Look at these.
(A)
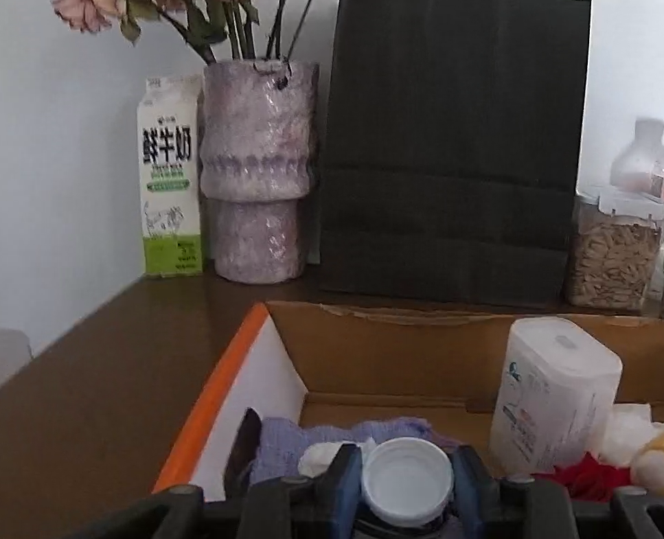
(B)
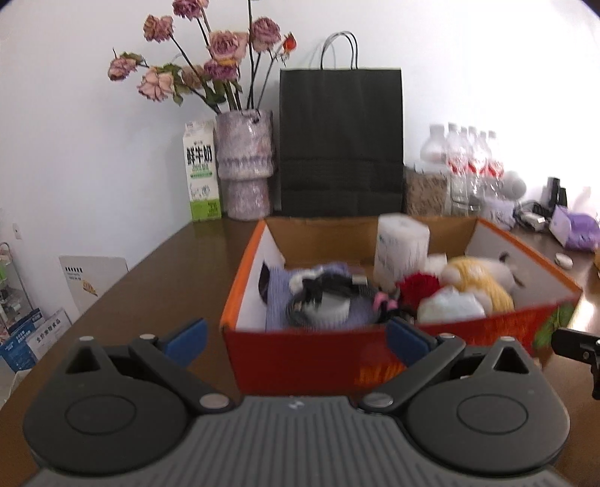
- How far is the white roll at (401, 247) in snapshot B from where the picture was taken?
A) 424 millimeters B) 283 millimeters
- B
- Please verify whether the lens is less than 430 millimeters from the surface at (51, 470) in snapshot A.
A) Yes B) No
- A
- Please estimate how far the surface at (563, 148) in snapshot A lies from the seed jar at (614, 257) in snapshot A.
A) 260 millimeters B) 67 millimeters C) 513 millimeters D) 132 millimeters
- D
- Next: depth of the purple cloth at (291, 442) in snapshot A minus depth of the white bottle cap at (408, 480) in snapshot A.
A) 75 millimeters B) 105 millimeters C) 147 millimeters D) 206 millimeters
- A
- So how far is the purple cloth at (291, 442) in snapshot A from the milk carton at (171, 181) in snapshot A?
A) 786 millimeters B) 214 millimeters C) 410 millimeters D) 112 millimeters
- C
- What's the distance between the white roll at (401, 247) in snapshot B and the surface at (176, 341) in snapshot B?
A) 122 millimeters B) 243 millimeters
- B
